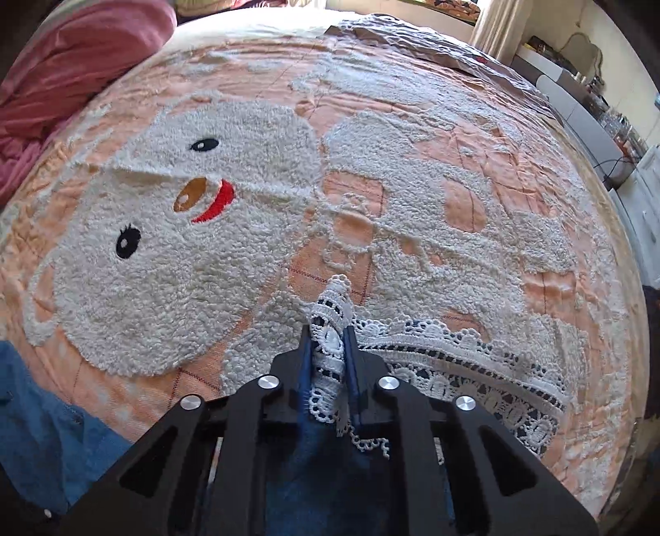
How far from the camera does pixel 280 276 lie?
0.139 metres

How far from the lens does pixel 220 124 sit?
0.208 m

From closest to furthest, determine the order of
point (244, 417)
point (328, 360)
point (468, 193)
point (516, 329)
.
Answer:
point (244, 417), point (328, 360), point (516, 329), point (468, 193)

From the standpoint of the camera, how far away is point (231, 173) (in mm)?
174

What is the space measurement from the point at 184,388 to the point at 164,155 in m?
0.205

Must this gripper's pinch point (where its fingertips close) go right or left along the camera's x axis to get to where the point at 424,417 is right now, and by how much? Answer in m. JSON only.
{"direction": "right", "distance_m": 0.027}

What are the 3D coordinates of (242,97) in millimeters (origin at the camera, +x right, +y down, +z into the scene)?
(-102, -207, 237)

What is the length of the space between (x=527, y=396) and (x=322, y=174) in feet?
0.667

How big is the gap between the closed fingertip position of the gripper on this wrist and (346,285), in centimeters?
3.2

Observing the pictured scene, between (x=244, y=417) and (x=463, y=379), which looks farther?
(x=463, y=379)

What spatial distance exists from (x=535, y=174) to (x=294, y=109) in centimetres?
29.7

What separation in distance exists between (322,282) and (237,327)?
2.07 inches

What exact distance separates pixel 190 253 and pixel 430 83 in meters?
0.427

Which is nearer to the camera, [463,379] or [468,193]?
[463,379]

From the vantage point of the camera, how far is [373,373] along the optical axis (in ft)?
0.284

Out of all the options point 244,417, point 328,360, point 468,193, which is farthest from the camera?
point 468,193

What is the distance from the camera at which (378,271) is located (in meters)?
0.147

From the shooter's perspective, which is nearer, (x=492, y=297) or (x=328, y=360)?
(x=328, y=360)

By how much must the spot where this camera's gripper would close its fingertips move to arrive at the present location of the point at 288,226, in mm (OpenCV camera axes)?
(-25, -64, 24)

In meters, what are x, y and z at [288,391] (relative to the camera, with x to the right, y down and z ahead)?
(-0.013, 0.039, 0.075)

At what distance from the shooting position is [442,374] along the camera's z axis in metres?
0.118

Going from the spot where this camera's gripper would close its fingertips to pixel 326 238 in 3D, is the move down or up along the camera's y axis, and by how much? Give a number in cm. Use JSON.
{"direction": "up", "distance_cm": 5.6}

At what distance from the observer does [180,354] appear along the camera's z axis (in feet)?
0.374

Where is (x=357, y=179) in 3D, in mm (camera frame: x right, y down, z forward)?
(22, -68, 179)

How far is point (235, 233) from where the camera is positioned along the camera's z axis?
0.486 ft

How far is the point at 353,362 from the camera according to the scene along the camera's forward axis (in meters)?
0.093

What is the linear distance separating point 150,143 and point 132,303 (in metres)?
0.185
